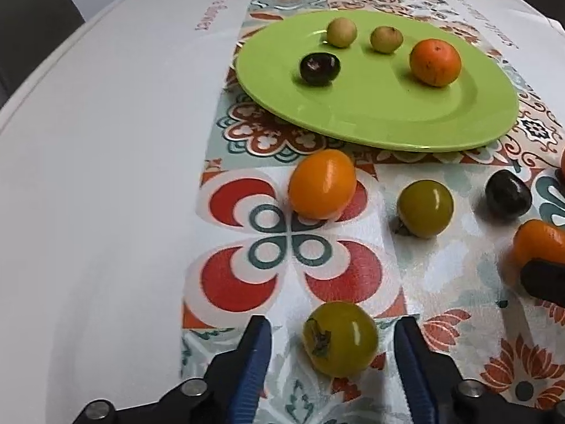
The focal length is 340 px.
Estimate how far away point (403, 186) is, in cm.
18.4
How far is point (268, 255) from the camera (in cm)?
15.6
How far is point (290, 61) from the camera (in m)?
0.238
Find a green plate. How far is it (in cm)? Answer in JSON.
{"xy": [377, 106], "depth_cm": 21.6}
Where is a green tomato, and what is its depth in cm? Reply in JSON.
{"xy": [340, 337], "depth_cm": 11.4}
